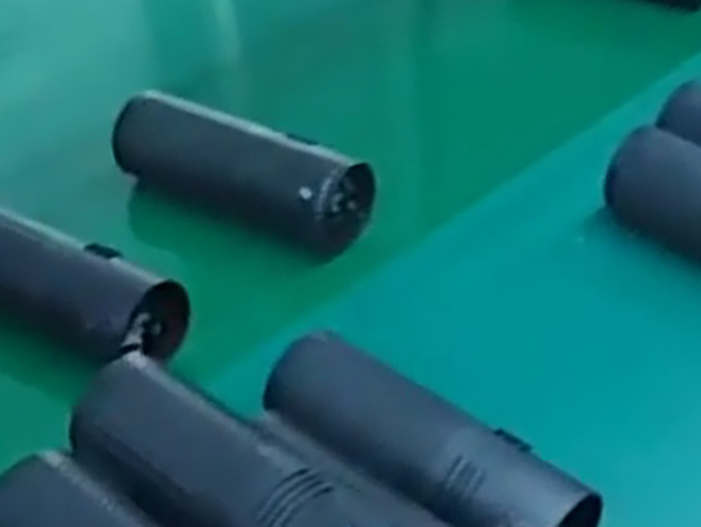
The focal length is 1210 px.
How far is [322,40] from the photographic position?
2.233 meters

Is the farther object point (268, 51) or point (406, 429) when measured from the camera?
point (268, 51)

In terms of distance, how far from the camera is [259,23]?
2330mm

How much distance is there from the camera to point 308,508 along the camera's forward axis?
1.478 ft

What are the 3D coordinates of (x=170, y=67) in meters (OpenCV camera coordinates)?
(-0.340, -0.370, 2.354)

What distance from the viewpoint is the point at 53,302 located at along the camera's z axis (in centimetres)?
64.5

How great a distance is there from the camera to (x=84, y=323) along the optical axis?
64.0cm

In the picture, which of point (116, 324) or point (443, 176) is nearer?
point (116, 324)

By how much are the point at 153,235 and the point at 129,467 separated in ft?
1.148

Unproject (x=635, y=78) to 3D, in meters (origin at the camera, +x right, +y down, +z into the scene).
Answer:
(0.231, -0.150, 0.985)

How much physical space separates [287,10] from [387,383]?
1807mm

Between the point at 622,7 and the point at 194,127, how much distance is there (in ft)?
1.283

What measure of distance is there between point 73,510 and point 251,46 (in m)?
1.956

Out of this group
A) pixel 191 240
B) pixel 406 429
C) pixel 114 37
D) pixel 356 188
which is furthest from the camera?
pixel 114 37

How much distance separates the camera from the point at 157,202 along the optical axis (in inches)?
31.72

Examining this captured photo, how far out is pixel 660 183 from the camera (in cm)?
68.6

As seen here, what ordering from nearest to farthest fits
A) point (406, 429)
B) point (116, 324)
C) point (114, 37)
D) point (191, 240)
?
point (406, 429) → point (116, 324) → point (191, 240) → point (114, 37)

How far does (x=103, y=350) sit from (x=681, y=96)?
0.385 meters

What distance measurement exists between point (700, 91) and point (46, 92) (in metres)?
1.609

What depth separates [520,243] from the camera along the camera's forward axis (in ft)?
2.367

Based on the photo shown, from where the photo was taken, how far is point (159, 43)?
2.332 meters

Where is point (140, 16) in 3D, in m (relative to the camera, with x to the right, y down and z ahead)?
(-0.385, -0.452, 2.294)

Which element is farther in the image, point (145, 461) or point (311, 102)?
point (311, 102)
